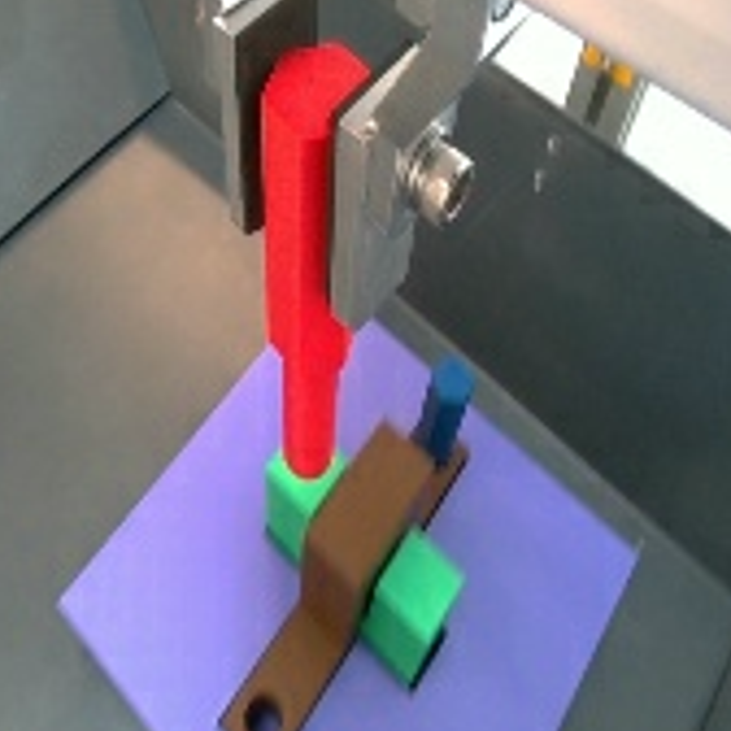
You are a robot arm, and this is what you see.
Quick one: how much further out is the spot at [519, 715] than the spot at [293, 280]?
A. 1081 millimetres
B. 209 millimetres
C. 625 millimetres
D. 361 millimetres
B
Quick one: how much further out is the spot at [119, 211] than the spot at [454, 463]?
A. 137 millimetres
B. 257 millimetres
A
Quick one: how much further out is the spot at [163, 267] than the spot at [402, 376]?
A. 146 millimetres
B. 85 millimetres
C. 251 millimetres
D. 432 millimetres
B
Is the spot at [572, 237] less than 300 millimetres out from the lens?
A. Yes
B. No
B
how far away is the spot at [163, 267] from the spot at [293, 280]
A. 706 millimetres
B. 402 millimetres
B
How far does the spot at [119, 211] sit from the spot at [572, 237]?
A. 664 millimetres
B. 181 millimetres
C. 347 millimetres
C
